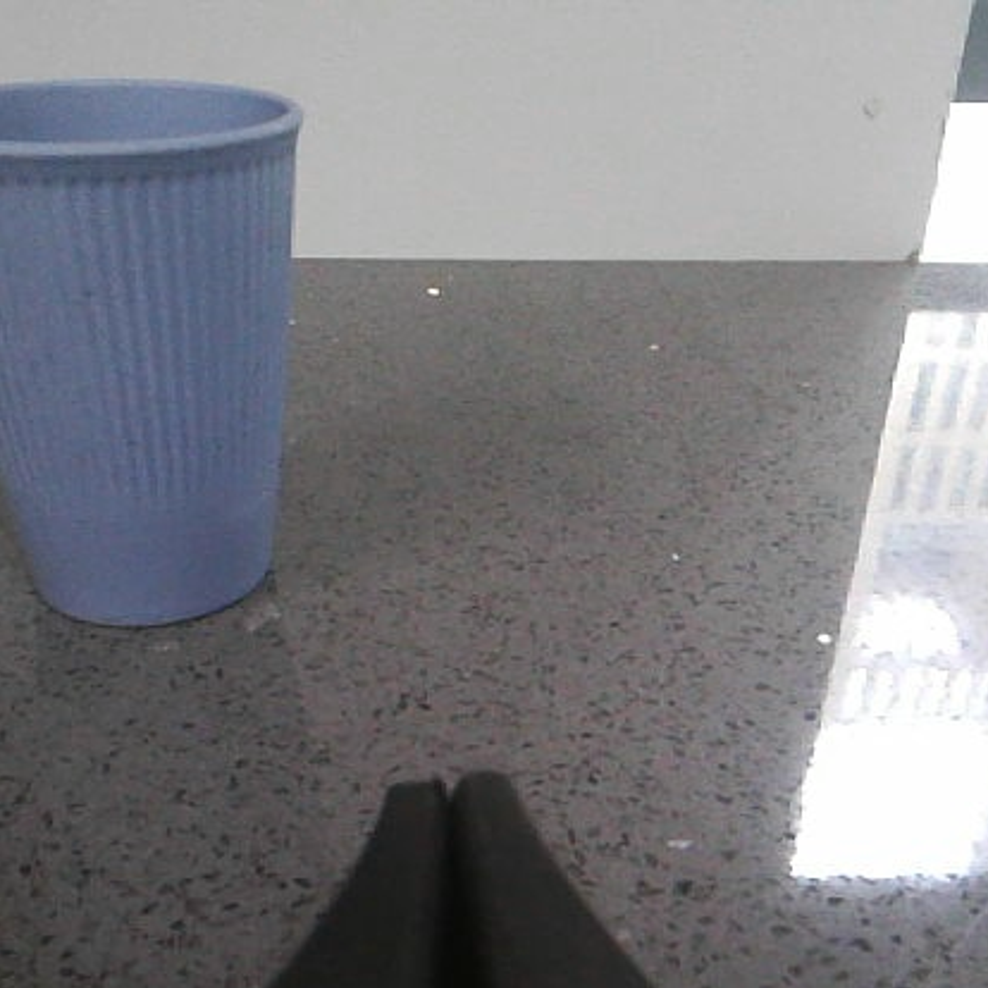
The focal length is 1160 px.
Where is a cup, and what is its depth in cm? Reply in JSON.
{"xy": [108, 359], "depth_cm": 22.0}
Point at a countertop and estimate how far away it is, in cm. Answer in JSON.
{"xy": [597, 550], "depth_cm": 30.7}
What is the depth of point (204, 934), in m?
0.191
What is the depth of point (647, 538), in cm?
31.3
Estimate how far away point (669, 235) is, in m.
0.540
